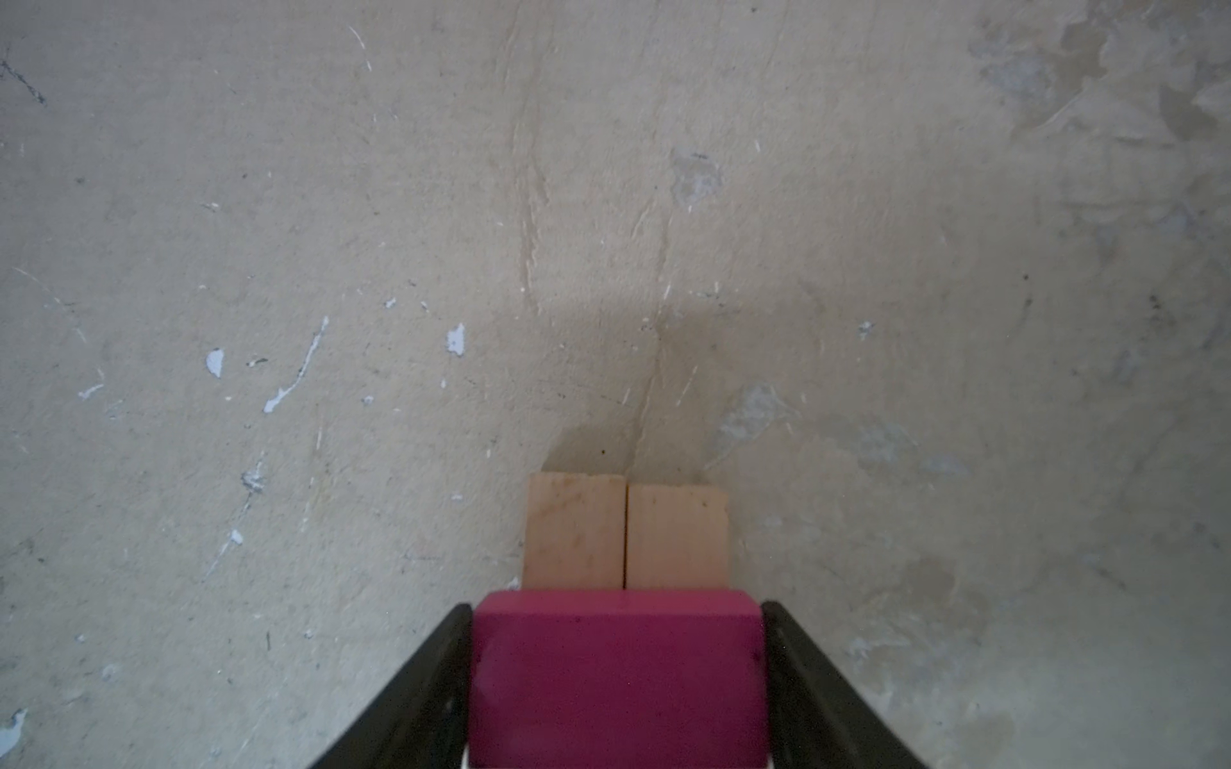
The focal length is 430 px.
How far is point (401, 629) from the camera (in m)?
0.117
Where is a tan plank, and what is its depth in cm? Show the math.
Position in the image: (574, 505)
Opposite edges: (526, 530), (624, 534)
Apparent span = √((624 − 526)² + (534 − 530)²) = 98 px
Physical span ≈ 2.4 cm
Distance = focal length × physical span ÷ apparent span = 430 × 2.4 ÷ 98 = 10.5 cm
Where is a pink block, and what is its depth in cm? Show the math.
Position in the image: (609, 677)
Opposite edges: (472, 679), (765, 679)
Apparent span = 765 − 472 = 293 px
Physical span ≈ 5.2 cm
Distance = focal length × physical span ÷ apparent span = 430 × 5.2 ÷ 293 = 7.6 cm
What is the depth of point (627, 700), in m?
0.075
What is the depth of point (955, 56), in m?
0.140
